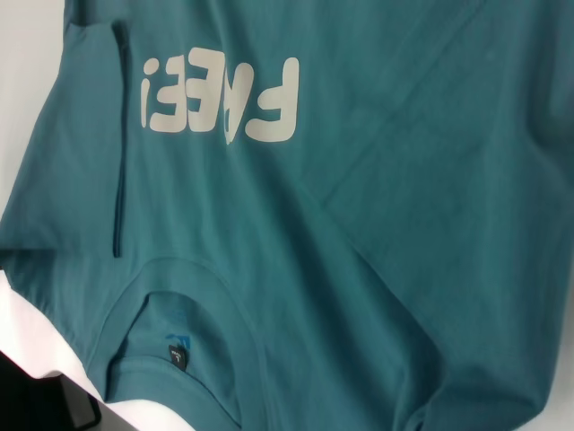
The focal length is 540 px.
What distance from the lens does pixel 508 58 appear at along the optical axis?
0.710 ft

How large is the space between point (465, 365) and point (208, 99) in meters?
0.224

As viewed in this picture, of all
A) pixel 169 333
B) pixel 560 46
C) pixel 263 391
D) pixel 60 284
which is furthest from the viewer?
pixel 60 284

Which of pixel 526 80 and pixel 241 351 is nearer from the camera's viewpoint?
pixel 526 80

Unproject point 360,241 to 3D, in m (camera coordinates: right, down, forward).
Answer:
(0.033, 0.011, 0.260)

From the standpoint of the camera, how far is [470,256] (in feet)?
0.730

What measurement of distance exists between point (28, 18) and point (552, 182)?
58.8 centimetres

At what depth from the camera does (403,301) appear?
0.793 ft

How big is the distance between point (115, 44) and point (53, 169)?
12.2 cm

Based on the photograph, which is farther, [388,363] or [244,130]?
[244,130]

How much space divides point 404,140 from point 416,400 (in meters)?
0.114

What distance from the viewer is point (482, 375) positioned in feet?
0.705

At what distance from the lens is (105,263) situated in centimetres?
42.2

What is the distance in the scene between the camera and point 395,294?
0.244m

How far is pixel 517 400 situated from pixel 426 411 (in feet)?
0.126

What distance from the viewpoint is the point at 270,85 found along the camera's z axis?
12.23 inches

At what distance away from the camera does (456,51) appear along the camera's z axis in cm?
23.4

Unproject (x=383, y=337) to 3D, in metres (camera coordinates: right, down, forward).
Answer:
(0.041, 0.054, 0.246)

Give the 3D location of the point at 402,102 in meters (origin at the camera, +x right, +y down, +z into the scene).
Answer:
(0.051, -0.053, 0.251)

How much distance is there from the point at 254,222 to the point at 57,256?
0.820 feet

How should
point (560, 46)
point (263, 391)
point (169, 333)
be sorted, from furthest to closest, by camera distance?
point (169, 333)
point (263, 391)
point (560, 46)

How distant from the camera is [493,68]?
0.221m

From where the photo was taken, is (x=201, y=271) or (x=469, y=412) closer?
(x=469, y=412)
